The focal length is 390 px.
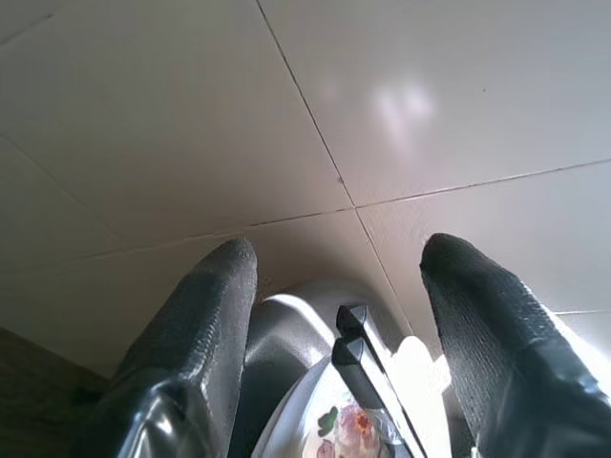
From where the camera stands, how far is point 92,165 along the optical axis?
0.330 meters

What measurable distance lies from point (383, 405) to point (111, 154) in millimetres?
294

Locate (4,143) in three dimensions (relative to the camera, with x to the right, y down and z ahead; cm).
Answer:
(-25.4, -6.8, 32.5)

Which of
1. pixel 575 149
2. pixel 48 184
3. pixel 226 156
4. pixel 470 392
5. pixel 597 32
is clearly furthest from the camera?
pixel 48 184

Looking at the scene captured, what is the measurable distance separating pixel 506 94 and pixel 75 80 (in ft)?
0.909

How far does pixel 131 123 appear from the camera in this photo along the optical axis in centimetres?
28.7

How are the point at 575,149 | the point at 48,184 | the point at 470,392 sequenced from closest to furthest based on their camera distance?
the point at 470,392 → the point at 575,149 → the point at 48,184

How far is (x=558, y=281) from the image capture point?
35.7 cm

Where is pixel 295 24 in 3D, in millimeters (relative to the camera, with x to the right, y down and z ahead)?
(-6, -110, 212)

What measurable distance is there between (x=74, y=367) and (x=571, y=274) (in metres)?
0.975

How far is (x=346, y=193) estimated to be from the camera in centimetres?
31.1

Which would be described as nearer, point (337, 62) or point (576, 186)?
point (337, 62)

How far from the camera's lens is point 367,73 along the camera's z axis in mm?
227

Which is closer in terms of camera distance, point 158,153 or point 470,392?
point 470,392

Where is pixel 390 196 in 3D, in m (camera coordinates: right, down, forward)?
(0.067, -0.023, 0.305)

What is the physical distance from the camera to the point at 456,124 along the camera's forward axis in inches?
9.63

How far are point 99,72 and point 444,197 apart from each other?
10.18 inches

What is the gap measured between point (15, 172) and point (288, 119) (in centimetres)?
27.1

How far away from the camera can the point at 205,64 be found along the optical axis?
0.787 ft

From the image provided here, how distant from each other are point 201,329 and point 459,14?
20.3 cm

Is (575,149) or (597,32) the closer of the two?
(597,32)

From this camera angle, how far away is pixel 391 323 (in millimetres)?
457

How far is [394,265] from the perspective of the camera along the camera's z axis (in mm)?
381
